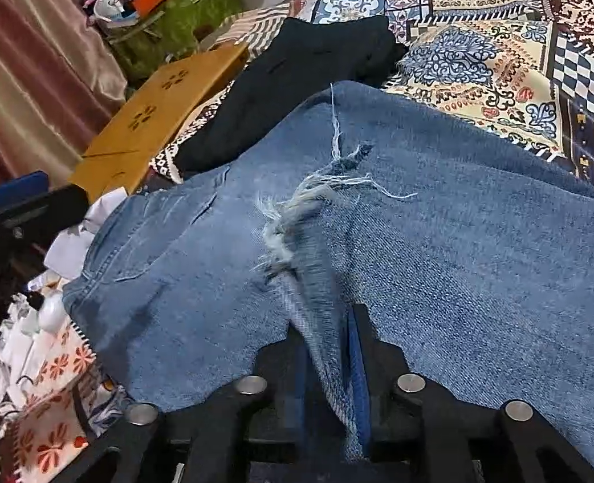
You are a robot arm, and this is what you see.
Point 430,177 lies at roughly 0.17 m from the camera.
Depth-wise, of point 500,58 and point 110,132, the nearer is point 500,58.
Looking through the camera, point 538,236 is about 0.13 m away.
